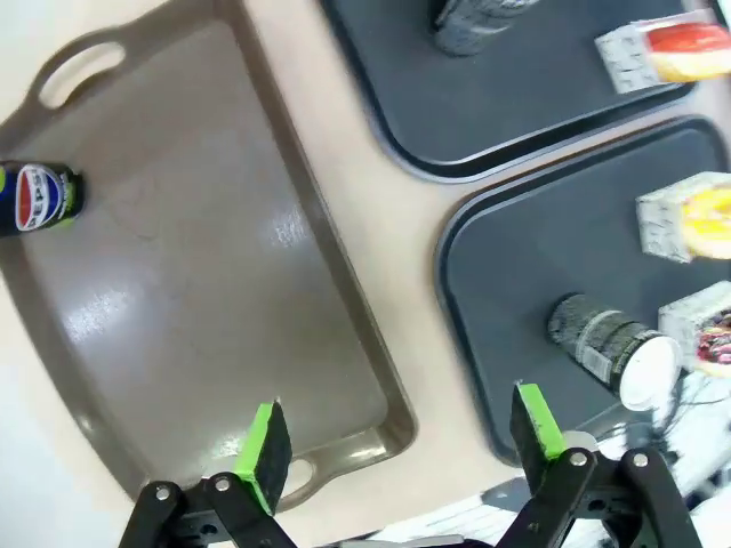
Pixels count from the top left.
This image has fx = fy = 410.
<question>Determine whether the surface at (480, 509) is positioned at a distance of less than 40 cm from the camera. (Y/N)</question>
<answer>N.</answer>
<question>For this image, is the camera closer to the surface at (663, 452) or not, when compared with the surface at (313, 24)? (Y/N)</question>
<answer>N.</answer>
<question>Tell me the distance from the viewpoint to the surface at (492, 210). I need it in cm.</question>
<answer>29.7 cm.</answer>
